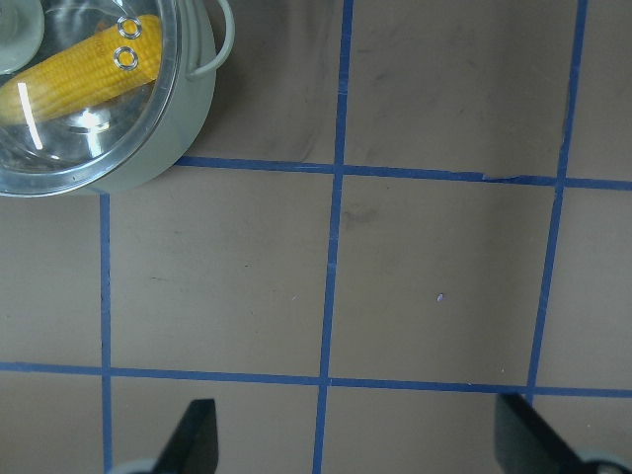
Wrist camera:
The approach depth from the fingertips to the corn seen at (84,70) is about 0.225m.
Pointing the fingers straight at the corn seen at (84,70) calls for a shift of 0.202m to the left and 0.173m up.
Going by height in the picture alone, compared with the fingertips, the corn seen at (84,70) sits higher.
